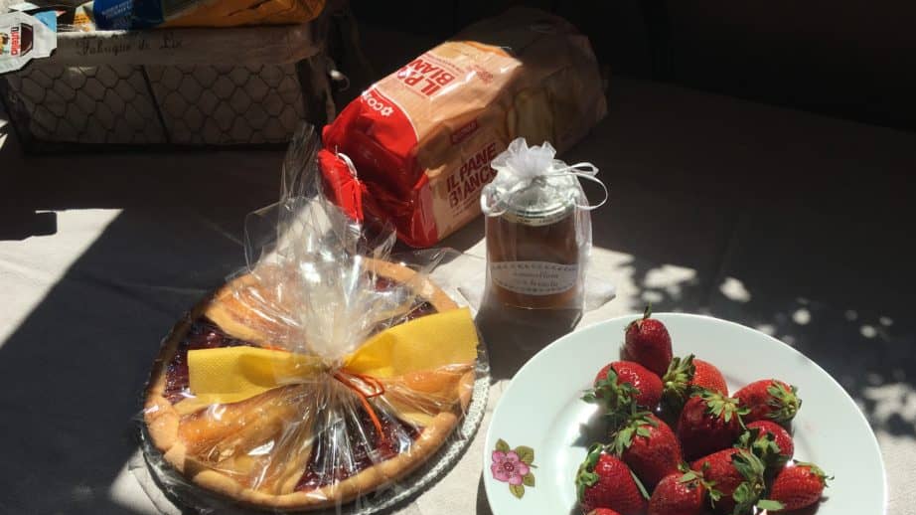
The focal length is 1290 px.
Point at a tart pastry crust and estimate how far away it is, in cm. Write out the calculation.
Location: (294, 413)
Opposite edges: (147, 428), (471, 394)
Size in the image = √((471 - 147)² + (428 - 394)²) = 326 px
True size ≈ 23.2 cm
Depth = focal length · true size / size in the image = 1290 · 23.2 / 326 = 91.8 cm
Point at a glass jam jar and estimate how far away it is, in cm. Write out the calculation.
Location: (537, 247)
Opposite edges: (528, 307), (547, 176)
Size in the image = √((547 - 528)² + (307 - 176)²) = 132 px
True size ≈ 10.1 cm
Depth = focal length · true size / size in the image = 1290 · 10.1 / 132 = 98.7 cm
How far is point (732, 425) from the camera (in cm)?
86.8
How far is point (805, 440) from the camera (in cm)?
90.1
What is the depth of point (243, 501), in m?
0.893
